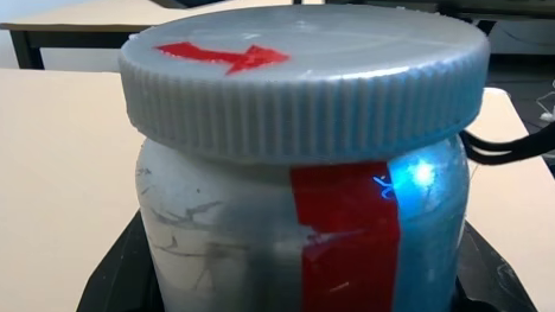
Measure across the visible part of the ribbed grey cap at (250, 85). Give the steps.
Physical size ~ 5.4 cm
Edges: (122, 85), (484, 85)
Size in the image = 484 - 122 = 362 px
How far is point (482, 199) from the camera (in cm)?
37.5
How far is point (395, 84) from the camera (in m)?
0.060
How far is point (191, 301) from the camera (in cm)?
7.7
